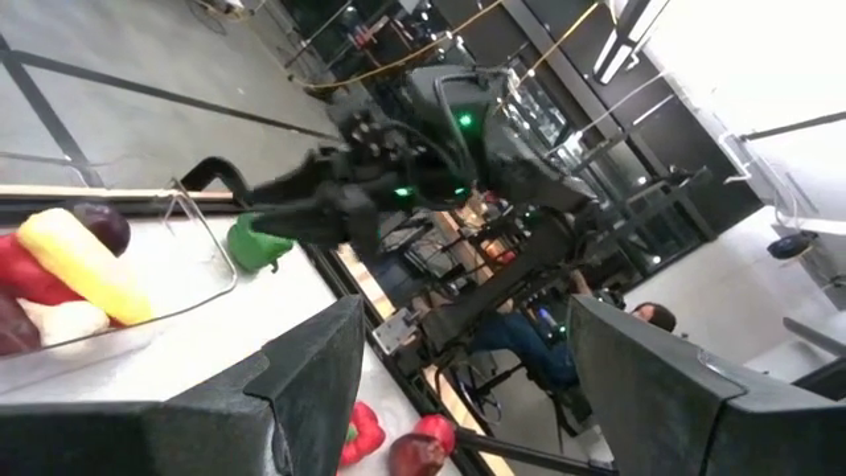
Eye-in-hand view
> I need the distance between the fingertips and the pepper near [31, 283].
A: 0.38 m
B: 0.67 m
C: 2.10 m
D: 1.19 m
A
